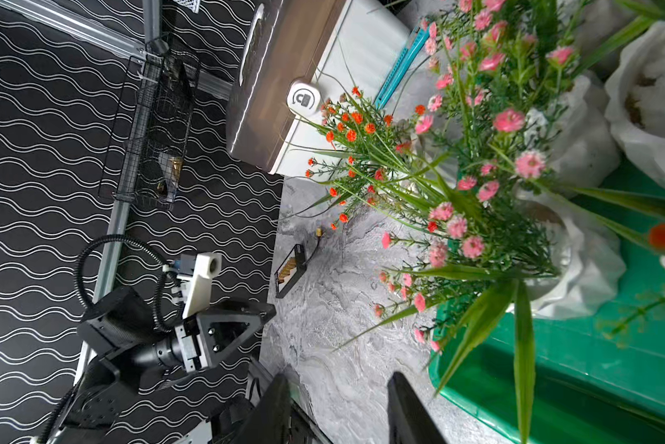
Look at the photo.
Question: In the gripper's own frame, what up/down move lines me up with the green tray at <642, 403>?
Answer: The gripper should go 3.7 inches down.

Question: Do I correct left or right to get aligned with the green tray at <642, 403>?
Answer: Right, as far as I can tell.

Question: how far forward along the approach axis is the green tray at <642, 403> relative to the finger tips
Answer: Roughly 2.4 inches.

